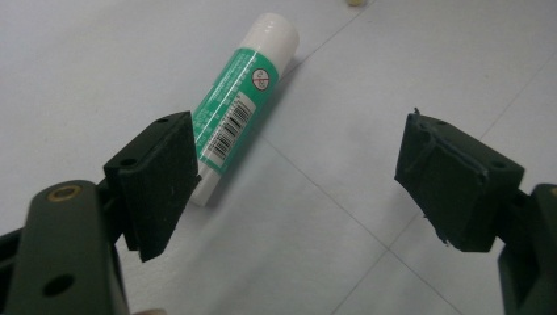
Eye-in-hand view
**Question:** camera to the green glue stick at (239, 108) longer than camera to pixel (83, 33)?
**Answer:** no

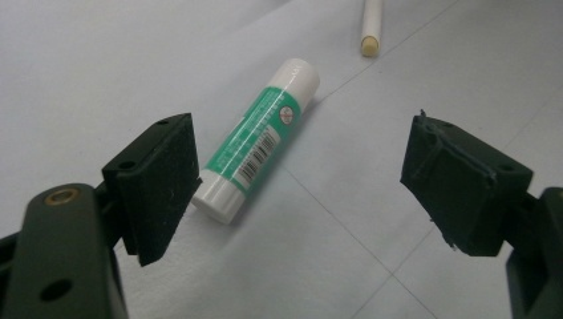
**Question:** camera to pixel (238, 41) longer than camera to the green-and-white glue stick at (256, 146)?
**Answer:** yes

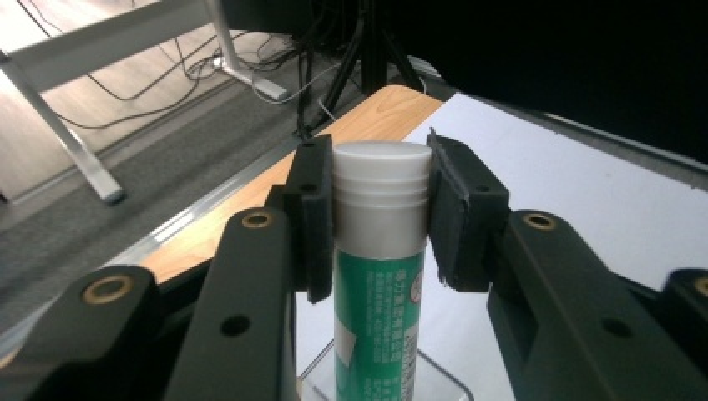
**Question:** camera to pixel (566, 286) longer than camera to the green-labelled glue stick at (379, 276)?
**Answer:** no

